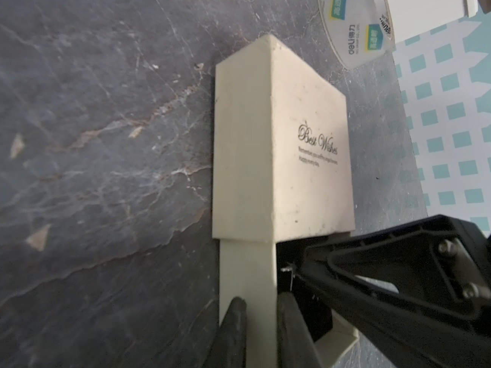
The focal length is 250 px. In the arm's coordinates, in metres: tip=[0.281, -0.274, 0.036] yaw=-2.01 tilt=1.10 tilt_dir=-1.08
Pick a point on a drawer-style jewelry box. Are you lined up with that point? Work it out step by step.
Drawer-style jewelry box: pixel (302, 150)
Where the gripper would land if lowered straight down: (260, 310)
Gap right in the image ≈ 0.015 m
Gap up in the image ≈ 0.062 m
Image right, in the arm's axes = (cos(yaw), sin(yaw)) = (cos(-2.01), sin(-2.01)) = (-0.425, -0.905)
Image up, in the arm's axes = (-sin(yaw), cos(yaw)) = (0.905, -0.425)
Move = gap right × image right + gap up × image up = 0.015 × (-0.425, -0.905) + 0.062 × (0.905, -0.425) = (0.050, -0.040) m
New position = tip + move = (0.281, -0.274) + (0.050, -0.040) = (0.331, -0.314) m
Length of the move = √(0.050² + (-0.040)²) = 0.064 m
Lined up (within 0.02 m)? 0.064 ≥ 0.02, so no
